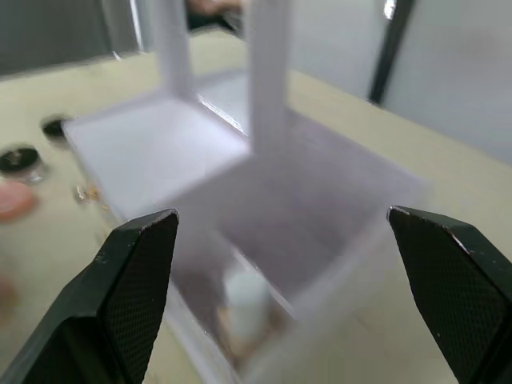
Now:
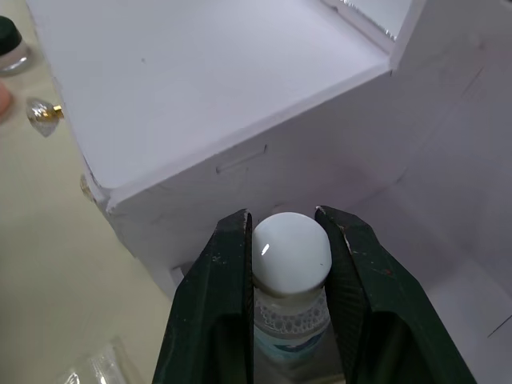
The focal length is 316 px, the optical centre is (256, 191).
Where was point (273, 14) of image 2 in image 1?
[200, 134]
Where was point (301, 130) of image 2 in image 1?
[212, 185]
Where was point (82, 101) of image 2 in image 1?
[111, 183]
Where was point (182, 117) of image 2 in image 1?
[157, 184]
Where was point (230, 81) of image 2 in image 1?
[178, 167]
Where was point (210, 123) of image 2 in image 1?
[170, 185]
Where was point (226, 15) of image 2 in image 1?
[177, 137]
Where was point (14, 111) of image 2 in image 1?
[40, 206]
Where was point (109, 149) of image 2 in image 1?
[126, 200]
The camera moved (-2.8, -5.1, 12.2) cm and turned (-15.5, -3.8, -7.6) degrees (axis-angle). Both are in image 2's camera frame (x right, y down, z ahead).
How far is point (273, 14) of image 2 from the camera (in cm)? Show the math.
Same point in image 1: (200, 134)
Lens distortion: small
Without the rotation = (200, 134) rotated by (15.5, 3.8, 7.6) degrees = (232, 34)
Parallax in x = 232 - 273 = -41 px
Pixels from centre = 232 - 256 = -24 px
Depth = (focal length · move right - pixels from centre · move ahead) / parallax = (316 · (-2.8) - (-24) · 12.2) / (-41) = (-884.8 - (-292.8)) / (-41) = -592 / (-41) = 14.4 cm
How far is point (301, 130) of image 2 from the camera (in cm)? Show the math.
Same point in image 1: (212, 185)
Lens distortion: small
Without the rotation = (212, 185) rotated by (15.5, 3.8, 7.6) degrees = (239, 93)
Parallax in x = 239 - 301 = -62 px
Pixels from centre = 239 - 256 = -17 px
Depth = (focal length · move right - pixels from centre · move ahead) / parallax = (316 · (-2.8) - (-17) · 12.2) / (-62) = (-884.8 - (-207.4)) / (-62) = -677.4 / (-62) = 10.9 cm
